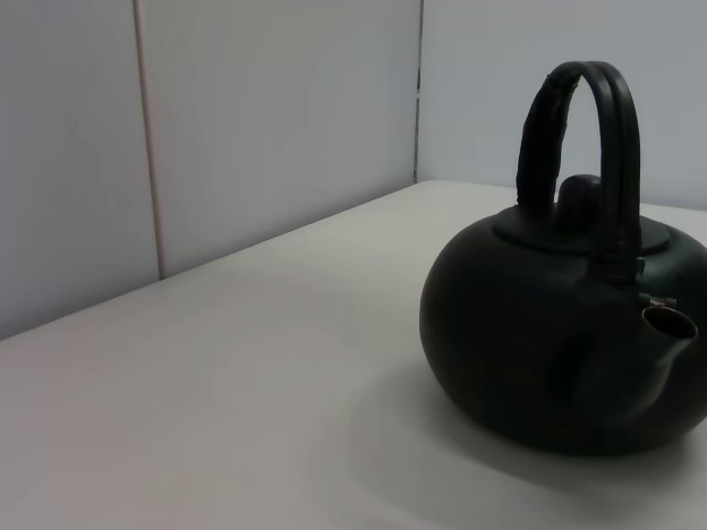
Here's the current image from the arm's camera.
- Kindly provide the distance between the spot at (x=683, y=108) and the spot at (x=432, y=229). Give it in centimeters.
- About 27 centimetres
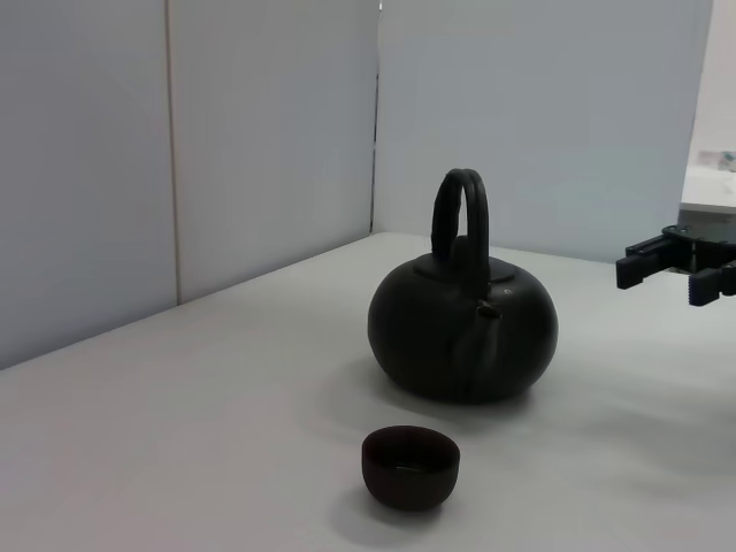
- Kindly provide the distance between the spot at (x=155, y=82) and the spot at (x=330, y=386). Give it in centimeters.
- About 31 centimetres
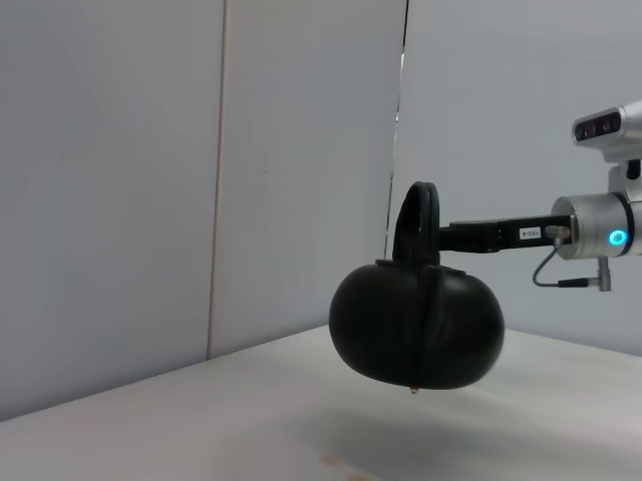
- Kindly provide the distance between the spot at (x=561, y=151) and the spot at (x=480, y=90). Give it in centimeters.
- About 15 centimetres
